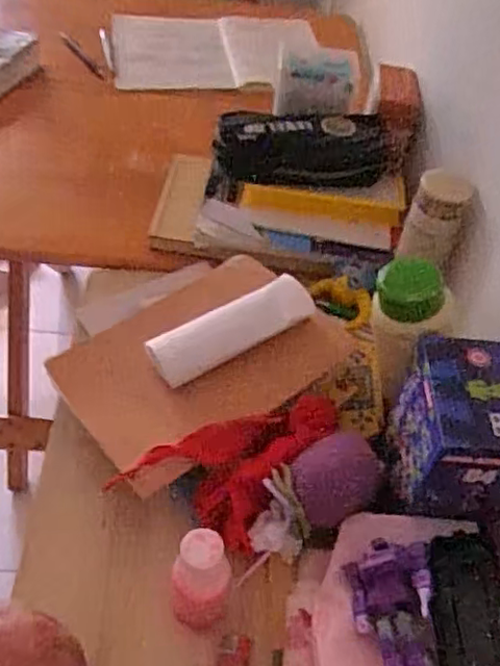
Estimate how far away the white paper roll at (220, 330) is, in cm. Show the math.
Edges: (154, 368), (308, 291)
Real size ~ 16.8 cm
Apparent size = sqrt((308 - 154)**2 + (368 - 291)**2) = 172 px
Focal length ~ 660 px
Depth = focal length * real size / apparent size = 660 * 16.8 / 172 = 64.5 cm
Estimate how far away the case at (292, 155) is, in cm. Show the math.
Edges: (212, 147), (394, 152)
Real size ~ 23.9 cm
Apparent size = sqrt((394 - 212)**2 + (152 - 147)**2) = 182 px
Depth = focal length * real size / apparent size = 660 * 23.9 / 182 = 86.7 cm
